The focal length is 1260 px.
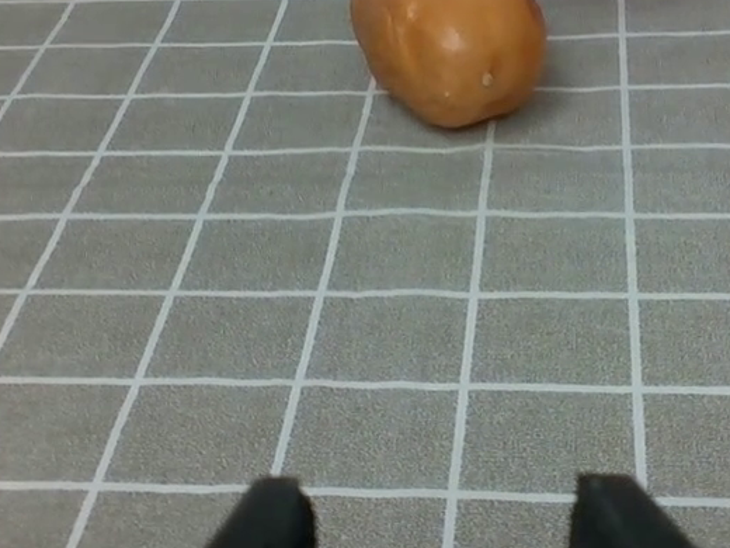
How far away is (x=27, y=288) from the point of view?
395 mm

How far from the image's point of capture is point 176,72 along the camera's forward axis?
49.1 centimetres

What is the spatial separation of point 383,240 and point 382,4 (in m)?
0.087

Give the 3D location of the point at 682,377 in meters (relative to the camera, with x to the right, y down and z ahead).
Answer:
(0.085, 0.027, 0.335)

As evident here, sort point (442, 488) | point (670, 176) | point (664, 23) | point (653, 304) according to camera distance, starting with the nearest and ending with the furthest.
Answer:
point (442, 488)
point (653, 304)
point (670, 176)
point (664, 23)

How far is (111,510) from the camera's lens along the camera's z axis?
321 mm

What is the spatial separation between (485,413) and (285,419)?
53mm

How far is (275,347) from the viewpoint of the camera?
0.361m

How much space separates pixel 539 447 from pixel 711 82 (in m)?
0.186

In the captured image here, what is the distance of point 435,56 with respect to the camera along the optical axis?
0.411 meters

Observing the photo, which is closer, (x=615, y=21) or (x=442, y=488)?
(x=442, y=488)

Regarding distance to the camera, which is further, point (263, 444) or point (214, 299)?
point (214, 299)

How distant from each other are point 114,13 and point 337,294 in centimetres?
21.8

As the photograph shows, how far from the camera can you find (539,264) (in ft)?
1.238

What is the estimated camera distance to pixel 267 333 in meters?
0.367

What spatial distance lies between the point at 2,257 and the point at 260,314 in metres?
0.093

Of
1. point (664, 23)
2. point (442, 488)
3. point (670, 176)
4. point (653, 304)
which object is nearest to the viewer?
point (442, 488)

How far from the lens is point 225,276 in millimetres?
389

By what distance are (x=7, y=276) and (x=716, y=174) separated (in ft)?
0.742

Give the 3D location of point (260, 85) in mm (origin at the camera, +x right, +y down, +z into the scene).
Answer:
(-39, -71, 477)

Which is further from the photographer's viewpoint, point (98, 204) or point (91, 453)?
point (98, 204)

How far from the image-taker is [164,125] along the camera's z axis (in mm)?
461

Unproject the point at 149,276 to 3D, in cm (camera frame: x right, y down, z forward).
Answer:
(-6.6, 0.1, 39.3)
